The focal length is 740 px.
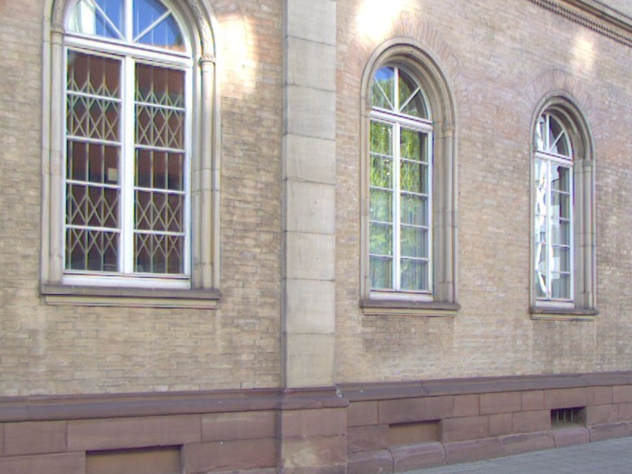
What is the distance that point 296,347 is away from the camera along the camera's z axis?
272 inches

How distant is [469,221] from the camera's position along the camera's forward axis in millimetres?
9162

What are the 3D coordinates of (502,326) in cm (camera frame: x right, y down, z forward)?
(236, 110, 945)

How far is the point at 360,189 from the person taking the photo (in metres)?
7.96

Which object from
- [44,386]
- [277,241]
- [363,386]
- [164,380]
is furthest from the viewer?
[363,386]

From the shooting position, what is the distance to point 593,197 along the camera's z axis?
1097 cm

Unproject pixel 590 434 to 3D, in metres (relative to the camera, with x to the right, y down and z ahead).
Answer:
(3.82, 2.64, 10.21)

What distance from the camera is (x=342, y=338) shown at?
25.1 feet

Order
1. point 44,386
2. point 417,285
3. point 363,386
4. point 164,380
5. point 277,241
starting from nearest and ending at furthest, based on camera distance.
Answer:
point 44,386
point 164,380
point 277,241
point 363,386
point 417,285

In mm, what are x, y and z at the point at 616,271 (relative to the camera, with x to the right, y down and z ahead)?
(4464, 510, 11217)

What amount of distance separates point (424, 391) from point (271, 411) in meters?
2.30

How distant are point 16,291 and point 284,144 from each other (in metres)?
2.73

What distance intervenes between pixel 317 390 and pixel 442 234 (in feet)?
9.20

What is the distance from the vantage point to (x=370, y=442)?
302 inches

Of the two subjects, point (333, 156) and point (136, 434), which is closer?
point (136, 434)

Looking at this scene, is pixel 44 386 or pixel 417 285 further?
pixel 417 285

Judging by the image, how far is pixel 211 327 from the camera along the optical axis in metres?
6.60

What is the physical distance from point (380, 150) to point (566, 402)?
455cm

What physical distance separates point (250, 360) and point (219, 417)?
1.98ft

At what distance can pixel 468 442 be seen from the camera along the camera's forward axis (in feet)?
28.4

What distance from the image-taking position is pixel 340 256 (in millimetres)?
7761

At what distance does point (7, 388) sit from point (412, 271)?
4908 millimetres

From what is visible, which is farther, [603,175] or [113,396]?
[603,175]
